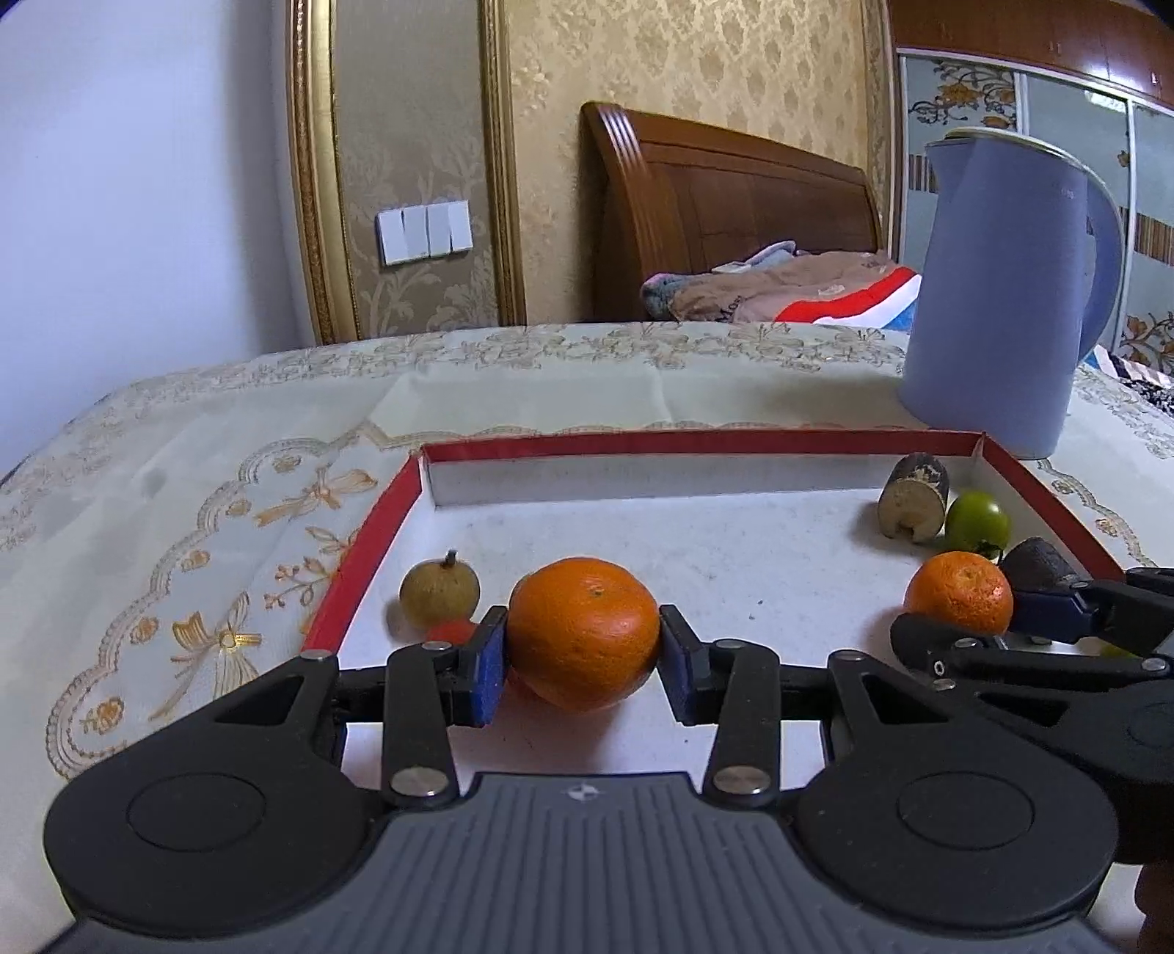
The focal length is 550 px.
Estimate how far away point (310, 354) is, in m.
0.537
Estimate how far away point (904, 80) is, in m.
2.267
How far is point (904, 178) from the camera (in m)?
2.637
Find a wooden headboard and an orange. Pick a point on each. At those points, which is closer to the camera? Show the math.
Wooden headboard: at (695, 197), depth ≈ 118.3 cm
Orange: at (580, 624), depth ≈ 12.5 cm
Comparison: 12.5 < 118.3
Closer to the camera: orange
